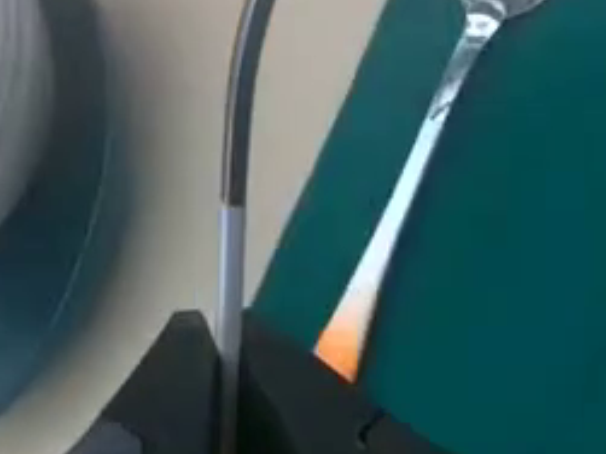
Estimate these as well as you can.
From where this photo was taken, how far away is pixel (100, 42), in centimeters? 23.1
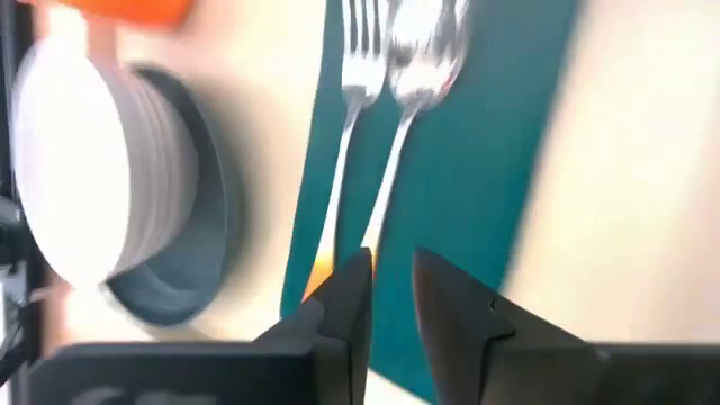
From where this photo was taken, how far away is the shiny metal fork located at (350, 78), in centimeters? 20.3
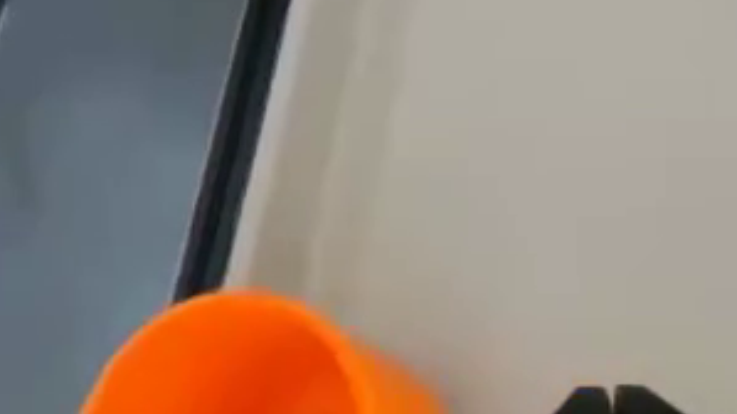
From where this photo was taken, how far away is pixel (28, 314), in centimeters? 149.6
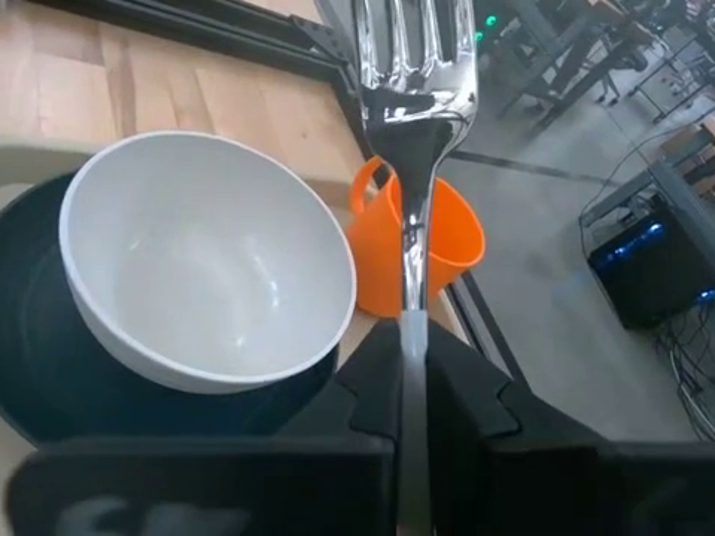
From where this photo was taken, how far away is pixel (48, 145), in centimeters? 28.3
